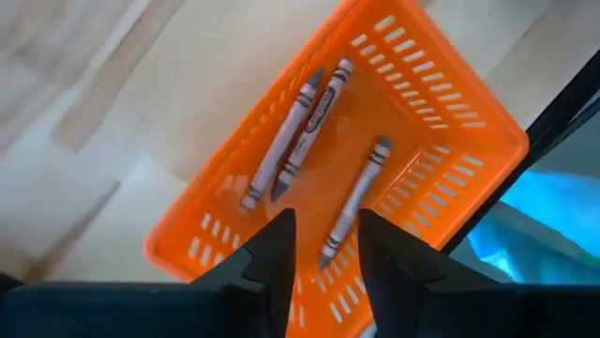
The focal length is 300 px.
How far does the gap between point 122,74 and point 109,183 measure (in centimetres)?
6.2

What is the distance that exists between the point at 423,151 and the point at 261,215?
0.367ft

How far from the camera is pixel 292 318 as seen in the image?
0.165 m

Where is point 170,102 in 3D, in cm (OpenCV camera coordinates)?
(-7.4, -3.8, 16.9)

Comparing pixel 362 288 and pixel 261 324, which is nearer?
pixel 261 324

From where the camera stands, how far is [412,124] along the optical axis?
0.192 m

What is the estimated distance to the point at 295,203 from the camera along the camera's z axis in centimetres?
19.3

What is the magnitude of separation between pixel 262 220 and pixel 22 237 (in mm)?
136

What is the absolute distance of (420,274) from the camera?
0.062 metres

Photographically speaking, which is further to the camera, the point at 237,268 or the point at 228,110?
the point at 228,110

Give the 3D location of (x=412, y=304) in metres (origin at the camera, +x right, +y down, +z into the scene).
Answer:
(0.024, 0.028, 0.064)

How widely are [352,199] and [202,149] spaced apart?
9.7 centimetres

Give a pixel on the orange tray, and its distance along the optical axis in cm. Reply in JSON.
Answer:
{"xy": [469, 122], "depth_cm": 15.5}

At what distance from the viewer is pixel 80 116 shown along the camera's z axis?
0.532ft

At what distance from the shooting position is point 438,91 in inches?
6.03

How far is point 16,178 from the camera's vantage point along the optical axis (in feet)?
0.537

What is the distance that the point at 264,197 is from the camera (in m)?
0.188

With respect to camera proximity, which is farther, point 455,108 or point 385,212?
point 385,212
